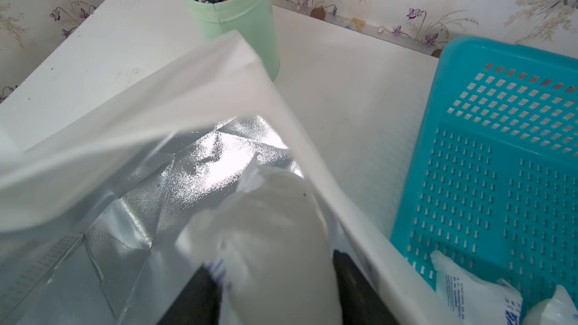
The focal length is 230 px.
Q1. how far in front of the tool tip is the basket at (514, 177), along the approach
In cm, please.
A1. around 17.4 centimetres

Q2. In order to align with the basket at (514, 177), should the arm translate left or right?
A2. right

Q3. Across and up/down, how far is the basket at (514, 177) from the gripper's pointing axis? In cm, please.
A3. right by 29.7 centimetres, down by 8.8 centimetres

